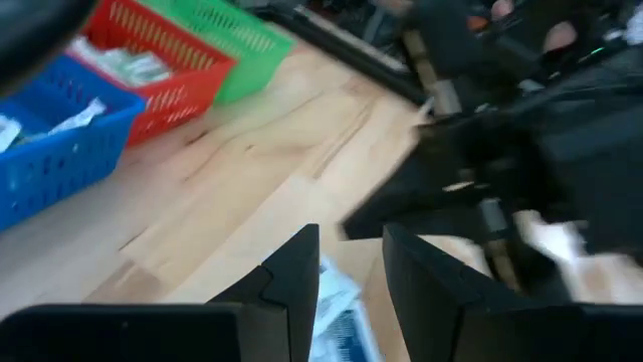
**Question:** Would the gripper have to move left or right to meet the blue bin located at [52, 166]?
**Answer:** left

